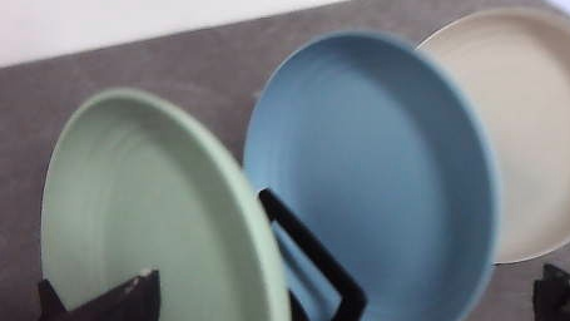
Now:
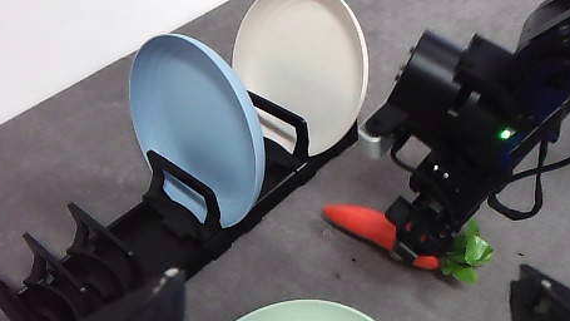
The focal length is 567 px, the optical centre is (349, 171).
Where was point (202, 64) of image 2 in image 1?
[409, 95]
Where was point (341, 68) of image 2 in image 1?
[555, 153]
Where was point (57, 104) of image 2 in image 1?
[108, 61]
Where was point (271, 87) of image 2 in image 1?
hidden
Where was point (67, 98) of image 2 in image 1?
[124, 57]
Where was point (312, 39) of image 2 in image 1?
[518, 98]
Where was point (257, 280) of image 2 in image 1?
out of view
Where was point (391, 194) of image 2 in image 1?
out of view
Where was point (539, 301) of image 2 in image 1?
on the gripper
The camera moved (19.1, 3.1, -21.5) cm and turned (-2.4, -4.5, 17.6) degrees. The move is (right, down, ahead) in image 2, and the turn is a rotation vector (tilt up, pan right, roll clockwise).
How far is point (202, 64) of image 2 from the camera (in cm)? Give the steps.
In image 1: (409, 95)
Lens distortion: small
With the camera's turn undone = (409, 95) rotated by (2.4, 4.5, -17.6) degrees = (424, 48)
Shift in x = 424 - 202 = 222 px
Pixels from centre = 424 - 349 = 75 px
Depth = (focal length * move right - pixels from centre * move ahead) / shift = (567 * 19.1 - 75 * (-21.5)) / 222 = (10829.7 - (-1612.5)) / 222 = 12442.2 / 222 = 56.0 cm
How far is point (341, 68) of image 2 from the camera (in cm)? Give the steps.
In image 1: (555, 153)
Lens distortion: small
With the camera's turn undone = (555, 153) rotated by (2.4, 4.5, -17.6) degrees = (588, 58)
Shift in x = 588 - 341 = 247 px
Pixels from centre = 588 - 349 = 239 px
Depth = (focal length * move right - pixels from centre * move ahead) / shift = (567 * 19.1 - 239 * (-21.5)) / 247 = (10829.7 - (-5138.5)) / 247 = 15968.2 / 247 = 64.6 cm
